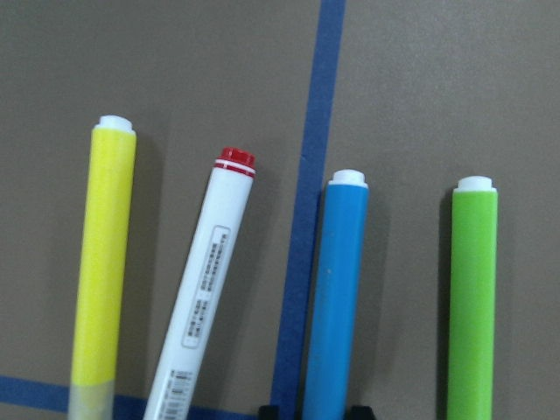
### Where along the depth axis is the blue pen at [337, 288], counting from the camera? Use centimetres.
14.4 centimetres

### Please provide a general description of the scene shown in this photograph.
Yellow, white, blue and green markers lie roughly side by side on a dull greyish-brown surface. The white marker has a red end and a printed label, while the others have white ends. Dark blue lines cross the surface, and small dark shapes are visible at the bottom edge.

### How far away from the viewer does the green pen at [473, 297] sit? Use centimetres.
14.6 centimetres

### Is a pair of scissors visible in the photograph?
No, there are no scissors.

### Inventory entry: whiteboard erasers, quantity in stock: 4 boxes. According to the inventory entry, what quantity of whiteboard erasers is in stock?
The entry lists 4 boxes of whiteboard erasers in stock.

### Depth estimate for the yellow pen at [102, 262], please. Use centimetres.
14.7 centimetres

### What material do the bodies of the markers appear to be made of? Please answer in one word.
Plastic

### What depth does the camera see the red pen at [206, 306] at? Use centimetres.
14.3 centimetres

